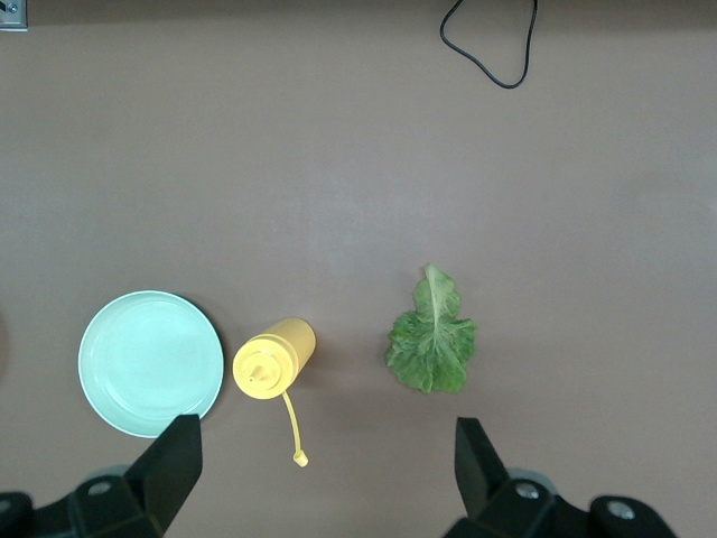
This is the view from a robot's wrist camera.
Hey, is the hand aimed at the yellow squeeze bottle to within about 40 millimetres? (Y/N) N
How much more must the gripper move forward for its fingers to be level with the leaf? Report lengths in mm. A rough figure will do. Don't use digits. Four hundred four millimetres
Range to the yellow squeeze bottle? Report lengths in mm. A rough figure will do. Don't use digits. Four hundred twenty-five millimetres
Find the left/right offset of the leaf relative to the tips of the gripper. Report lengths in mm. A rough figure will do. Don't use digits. Right by one hundred six millimetres
